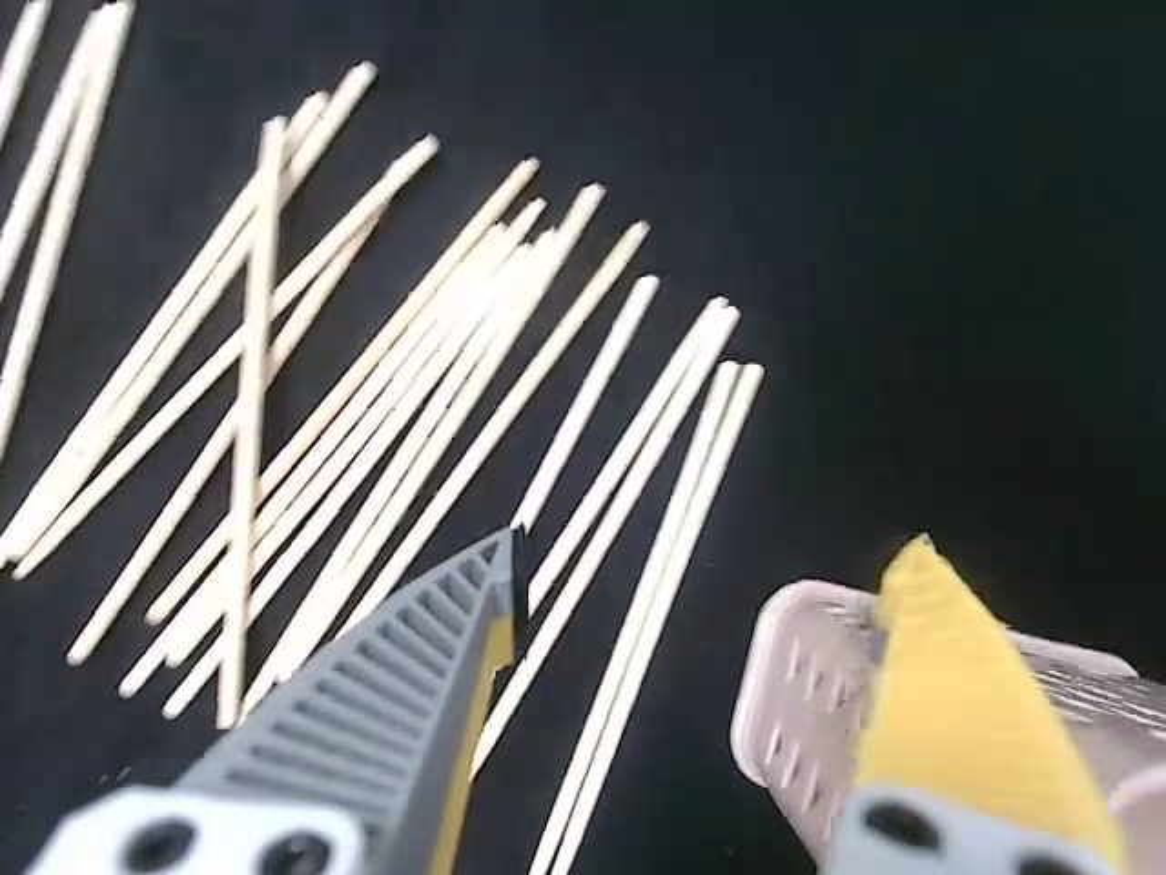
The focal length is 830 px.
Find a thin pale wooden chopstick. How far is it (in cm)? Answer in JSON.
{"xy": [711, 332], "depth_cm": 28.3}
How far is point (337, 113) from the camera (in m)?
0.270
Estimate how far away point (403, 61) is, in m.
0.273
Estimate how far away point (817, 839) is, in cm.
22.1
